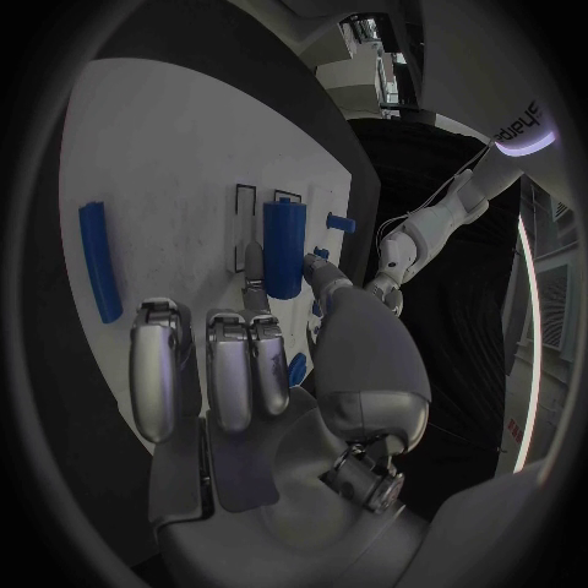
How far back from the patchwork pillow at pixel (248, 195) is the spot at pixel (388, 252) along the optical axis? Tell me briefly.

I don't see a patchwork pillow.

Is the spot at pixel (275, 170) further away from the camera than the blue block at pixel (283, 244)? Answer yes or no.

Yes.

